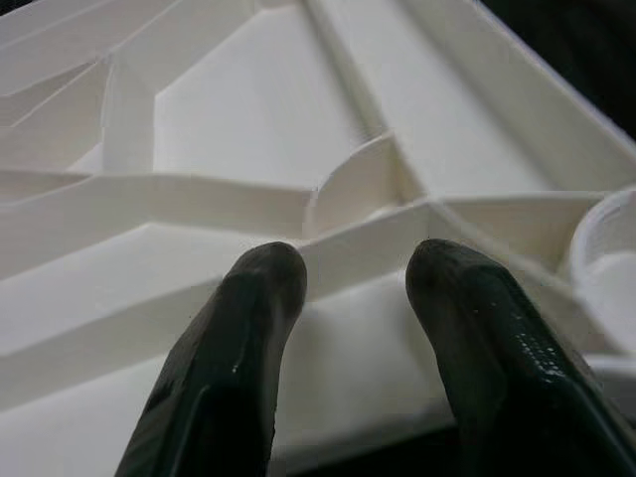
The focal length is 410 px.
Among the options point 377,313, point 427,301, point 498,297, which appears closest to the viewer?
point 498,297

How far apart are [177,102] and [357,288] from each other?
164mm

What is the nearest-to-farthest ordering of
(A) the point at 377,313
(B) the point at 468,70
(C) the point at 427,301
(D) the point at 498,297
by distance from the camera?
(D) the point at 498,297 < (C) the point at 427,301 < (A) the point at 377,313 < (B) the point at 468,70

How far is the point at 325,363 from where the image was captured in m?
0.126

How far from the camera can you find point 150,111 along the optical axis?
0.232 metres

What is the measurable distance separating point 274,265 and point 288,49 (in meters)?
0.188

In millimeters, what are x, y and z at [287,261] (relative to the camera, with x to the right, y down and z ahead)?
(-7, 5, 86)

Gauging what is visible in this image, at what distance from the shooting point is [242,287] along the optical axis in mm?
71

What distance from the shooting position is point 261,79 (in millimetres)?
222

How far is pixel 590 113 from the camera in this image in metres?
0.139

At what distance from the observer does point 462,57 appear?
0.185 metres

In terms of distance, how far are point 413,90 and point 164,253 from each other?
13.1 centimetres

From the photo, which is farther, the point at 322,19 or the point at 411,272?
the point at 322,19

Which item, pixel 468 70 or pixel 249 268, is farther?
pixel 468 70

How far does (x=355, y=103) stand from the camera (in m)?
0.189

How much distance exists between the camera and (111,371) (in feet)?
0.482

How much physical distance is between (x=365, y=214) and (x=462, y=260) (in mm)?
76

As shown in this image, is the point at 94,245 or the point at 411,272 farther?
the point at 94,245

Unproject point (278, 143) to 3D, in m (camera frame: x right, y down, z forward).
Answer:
(-0.021, -0.044, 0.191)

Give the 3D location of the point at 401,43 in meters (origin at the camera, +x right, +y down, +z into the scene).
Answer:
(0.040, -0.097, 0.203)

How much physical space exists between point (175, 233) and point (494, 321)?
149mm

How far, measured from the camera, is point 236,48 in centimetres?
24.6

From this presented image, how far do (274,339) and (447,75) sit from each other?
0.520 feet
